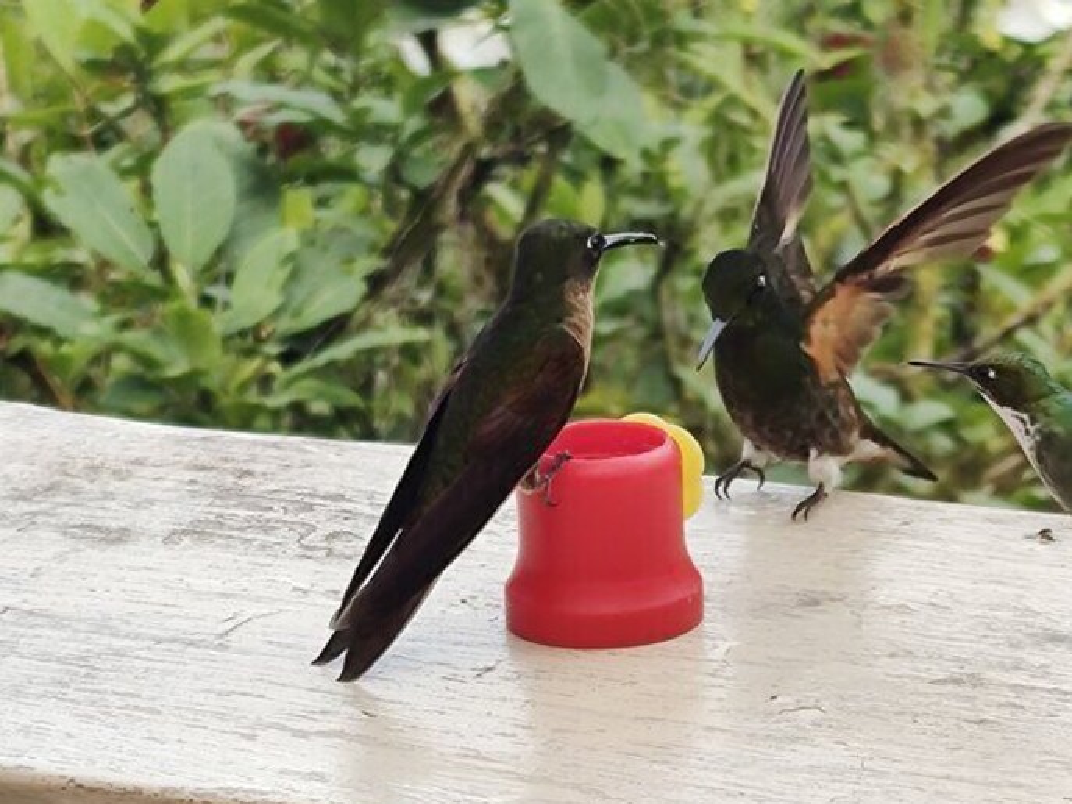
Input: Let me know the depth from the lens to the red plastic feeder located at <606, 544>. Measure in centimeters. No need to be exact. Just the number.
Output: 60
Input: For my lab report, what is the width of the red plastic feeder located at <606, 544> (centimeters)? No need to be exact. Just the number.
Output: 4
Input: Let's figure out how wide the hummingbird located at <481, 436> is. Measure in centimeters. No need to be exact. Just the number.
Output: 3
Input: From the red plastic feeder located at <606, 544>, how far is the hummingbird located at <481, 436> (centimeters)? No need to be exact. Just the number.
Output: 4
